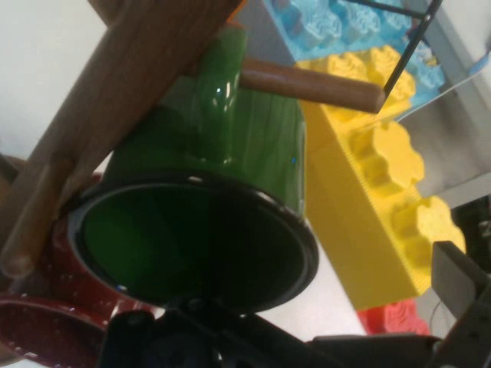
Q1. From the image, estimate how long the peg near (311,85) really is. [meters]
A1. 0.046

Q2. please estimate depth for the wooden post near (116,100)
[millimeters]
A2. 157

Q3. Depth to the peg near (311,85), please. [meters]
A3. 0.145

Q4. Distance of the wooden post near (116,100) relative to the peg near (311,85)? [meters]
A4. 0.065

